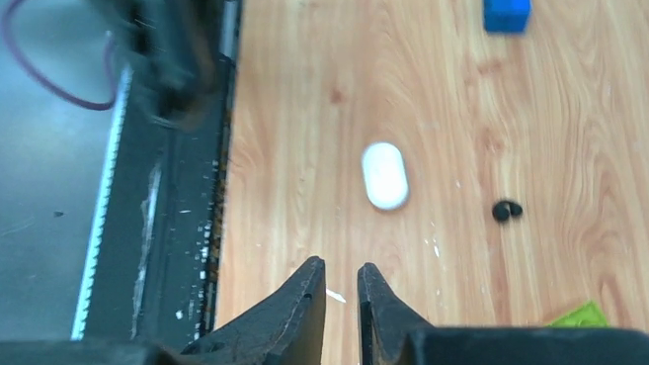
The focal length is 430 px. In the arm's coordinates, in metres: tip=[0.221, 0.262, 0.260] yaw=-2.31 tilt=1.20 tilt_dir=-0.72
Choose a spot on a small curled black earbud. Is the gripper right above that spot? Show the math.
Small curled black earbud: at (508, 208)
Where the gripper would land: (372, 324)
Gap right in the picture ≈ 0.130 m
Gap up in the picture ≈ 0.104 m
Picture right, in the arm's axes = (cos(yaw), sin(yaw)) = (cos(-2.31), sin(-2.31)) = (-0.674, -0.739)
Picture up, in the arm's axes = (-sin(yaw), cos(yaw)) = (0.739, -0.674)
Move = gap right × picture right + gap up × picture up = 0.130 × (-0.674, -0.739) + 0.104 × (0.739, -0.674) = (-0.011, -0.166) m
New position = tip + move = (0.221, 0.262) + (-0.011, -0.166) = (0.210, 0.096) m
Distance to move = √((-0.011)² + (-0.166)²) = 0.166 m
Lined up (within 0.02 m)? 0.166 ≥ 0.02, so no
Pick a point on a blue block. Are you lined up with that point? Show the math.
Blue block: at (502, 3)
Where the gripper would land: (372, 324)
Gap right in the picture ≈ 0.142 m
Gap up in the picture ≈ 0.316 m
Picture right, in the arm's axes = (cos(yaw), sin(yaw)) = (cos(-2.31), sin(-2.31)) = (-0.674, -0.739)
Picture up, in the arm's axes = (-sin(yaw), cos(yaw)) = (0.739, -0.674)
Move = gap right × picture right + gap up × picture up = 0.142 × (-0.674, -0.739) + 0.316 × (0.739, -0.674) = (0.138, -0.318) m
New position = tip + move = (0.221, 0.262) + (0.138, -0.318) = (0.359, -0.056) m
Distance to move = √(0.138² + (-0.318)²) = 0.347 m
Lined up (within 0.02 m)? 0.347 ≥ 0.02, so no
